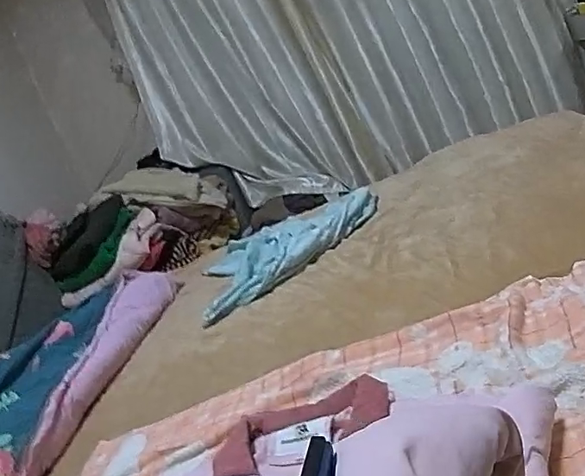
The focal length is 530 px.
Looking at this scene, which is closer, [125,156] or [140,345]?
[140,345]

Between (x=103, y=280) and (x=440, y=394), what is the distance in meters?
1.88

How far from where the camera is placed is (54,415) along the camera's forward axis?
102.9 cm

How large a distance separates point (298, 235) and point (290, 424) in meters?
0.74

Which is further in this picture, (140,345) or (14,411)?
(140,345)

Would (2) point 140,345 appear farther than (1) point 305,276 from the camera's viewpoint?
Yes

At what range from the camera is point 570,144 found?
116.1cm

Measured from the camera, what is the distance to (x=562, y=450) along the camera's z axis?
38.6cm

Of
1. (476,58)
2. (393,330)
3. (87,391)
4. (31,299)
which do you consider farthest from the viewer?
(476,58)

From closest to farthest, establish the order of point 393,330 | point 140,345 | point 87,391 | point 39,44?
1. point 393,330
2. point 87,391
3. point 140,345
4. point 39,44

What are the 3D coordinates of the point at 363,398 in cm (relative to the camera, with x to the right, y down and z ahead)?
(7.8, 17.8, 56.7)

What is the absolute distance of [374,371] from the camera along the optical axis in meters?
0.67

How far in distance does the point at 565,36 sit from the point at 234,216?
2.01m

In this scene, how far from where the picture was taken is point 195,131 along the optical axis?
2856 millimetres

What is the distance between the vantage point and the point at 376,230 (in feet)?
4.14

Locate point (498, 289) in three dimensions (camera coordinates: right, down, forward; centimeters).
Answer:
(29.2, 7.0, 71.1)

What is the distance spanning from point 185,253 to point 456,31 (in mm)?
1730

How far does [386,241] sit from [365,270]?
0.440ft

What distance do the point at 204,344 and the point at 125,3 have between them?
7.685ft

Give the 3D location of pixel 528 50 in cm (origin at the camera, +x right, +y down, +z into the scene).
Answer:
(118.2, -103.2, 247.2)

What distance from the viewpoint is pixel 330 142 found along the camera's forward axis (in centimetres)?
279.3

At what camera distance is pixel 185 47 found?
2743 millimetres

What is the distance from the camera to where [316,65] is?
2.66m
